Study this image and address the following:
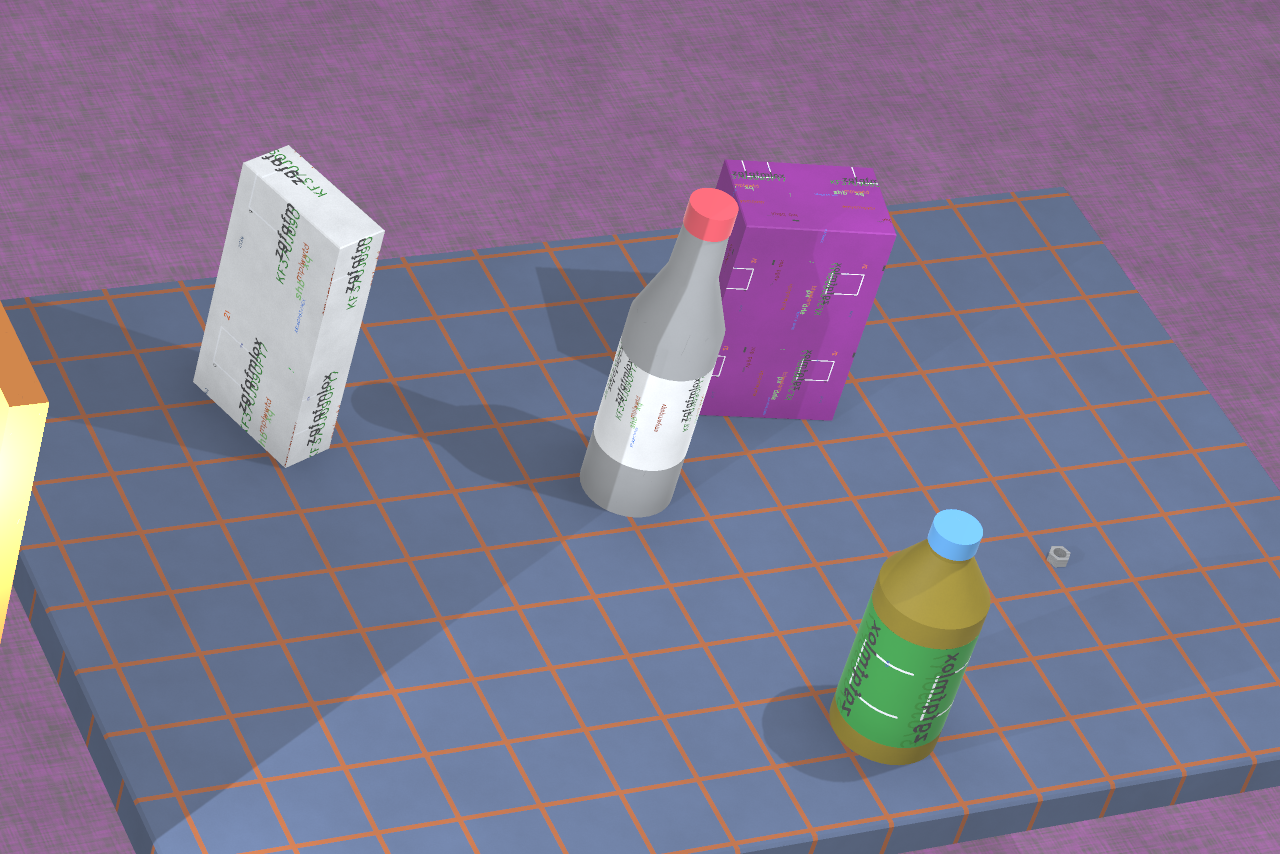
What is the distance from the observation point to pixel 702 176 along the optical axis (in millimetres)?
4263

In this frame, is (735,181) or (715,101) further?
(715,101)

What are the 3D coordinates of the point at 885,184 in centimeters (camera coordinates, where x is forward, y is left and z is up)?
(431.7, -22.3, 22.1)

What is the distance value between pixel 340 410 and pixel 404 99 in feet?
4.279

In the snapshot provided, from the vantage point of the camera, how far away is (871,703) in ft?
9.264

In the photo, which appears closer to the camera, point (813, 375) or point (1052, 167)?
point (813, 375)

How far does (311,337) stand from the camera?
285.4 cm

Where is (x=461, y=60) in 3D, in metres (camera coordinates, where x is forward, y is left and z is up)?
(4.308, 0.162, 0.333)

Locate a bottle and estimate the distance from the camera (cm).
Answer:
(913,645), 278.5 cm

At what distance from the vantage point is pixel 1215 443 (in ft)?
10.338

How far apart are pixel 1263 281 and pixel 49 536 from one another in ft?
5.854

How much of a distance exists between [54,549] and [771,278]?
19.20 inches

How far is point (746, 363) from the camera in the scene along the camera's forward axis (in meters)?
3.025

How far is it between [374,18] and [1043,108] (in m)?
0.641

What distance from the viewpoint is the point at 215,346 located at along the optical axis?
9.607ft

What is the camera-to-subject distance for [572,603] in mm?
2890

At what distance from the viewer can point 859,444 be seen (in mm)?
3065
